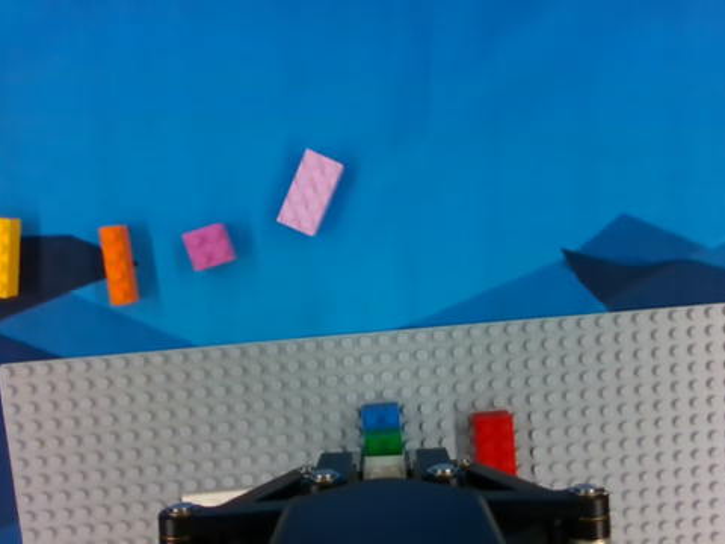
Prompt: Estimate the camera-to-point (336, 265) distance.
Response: 11.6 inches

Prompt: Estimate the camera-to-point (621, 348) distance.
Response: 11.7 inches

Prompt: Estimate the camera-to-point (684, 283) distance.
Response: 11.6 inches

